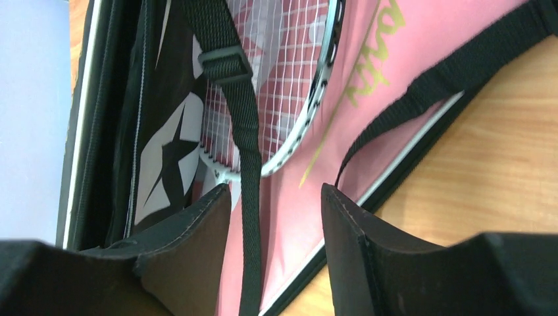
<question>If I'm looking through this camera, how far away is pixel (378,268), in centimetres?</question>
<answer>6.4cm</answer>
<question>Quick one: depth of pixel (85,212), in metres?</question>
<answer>0.142m</answer>
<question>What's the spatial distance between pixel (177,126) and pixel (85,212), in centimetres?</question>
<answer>7.6cm</answer>
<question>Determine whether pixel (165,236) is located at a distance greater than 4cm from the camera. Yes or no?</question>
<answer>yes</answer>
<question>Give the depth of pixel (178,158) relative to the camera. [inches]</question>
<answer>8.1in</answer>
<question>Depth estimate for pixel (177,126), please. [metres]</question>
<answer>0.192m</answer>
